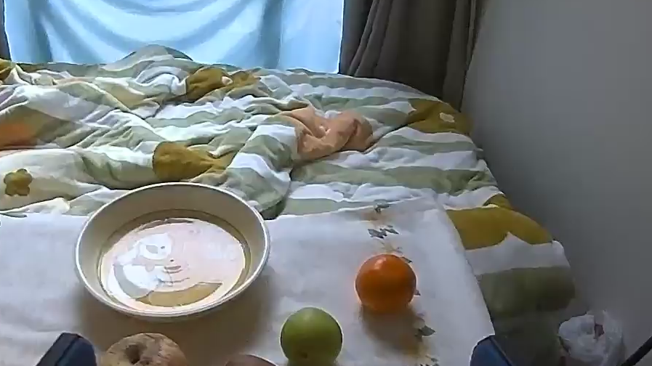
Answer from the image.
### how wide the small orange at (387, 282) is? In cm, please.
5.7 cm.

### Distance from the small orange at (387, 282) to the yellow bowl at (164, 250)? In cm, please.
23.3 cm.

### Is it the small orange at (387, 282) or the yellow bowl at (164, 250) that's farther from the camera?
The yellow bowl.

